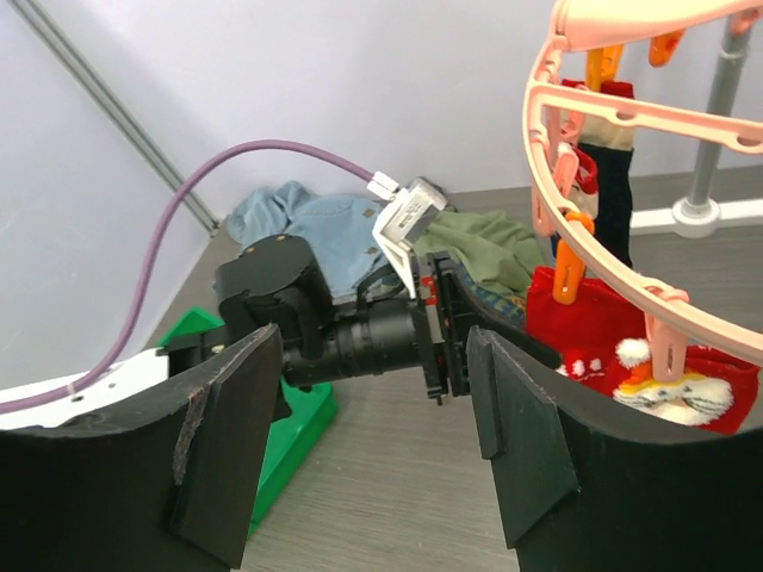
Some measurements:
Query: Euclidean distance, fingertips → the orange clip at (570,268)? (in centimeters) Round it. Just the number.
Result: 17
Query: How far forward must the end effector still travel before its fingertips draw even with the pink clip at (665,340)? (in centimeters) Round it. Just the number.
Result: 5
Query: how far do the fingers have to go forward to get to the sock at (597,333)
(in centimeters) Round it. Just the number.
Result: 9
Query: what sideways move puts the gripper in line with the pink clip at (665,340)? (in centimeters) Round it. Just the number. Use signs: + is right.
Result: +14
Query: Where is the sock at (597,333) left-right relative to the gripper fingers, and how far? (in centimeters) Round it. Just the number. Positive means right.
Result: +14
